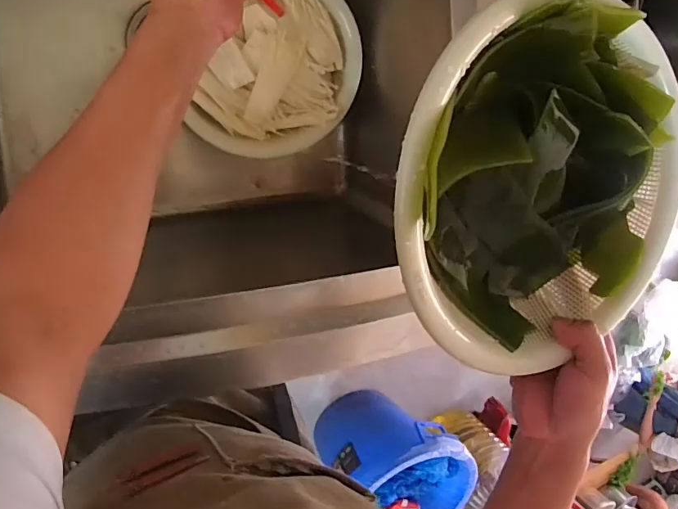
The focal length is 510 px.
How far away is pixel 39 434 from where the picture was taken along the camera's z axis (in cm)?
18.1

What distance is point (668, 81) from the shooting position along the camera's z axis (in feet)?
0.946

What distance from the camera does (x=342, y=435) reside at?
142.2 cm

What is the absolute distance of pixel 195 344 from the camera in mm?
445

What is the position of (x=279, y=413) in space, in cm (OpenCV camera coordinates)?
(-6.5, 18.5, 56.1)

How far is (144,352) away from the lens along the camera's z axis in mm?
427

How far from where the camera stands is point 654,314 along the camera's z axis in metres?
2.118

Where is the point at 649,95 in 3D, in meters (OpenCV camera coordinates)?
(0.205, -0.096, 0.271)

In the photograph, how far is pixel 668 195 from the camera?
0.324m

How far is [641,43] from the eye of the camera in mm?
275

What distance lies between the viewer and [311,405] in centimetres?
155.0

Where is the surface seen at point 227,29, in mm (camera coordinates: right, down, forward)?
(-73, -151, 310)
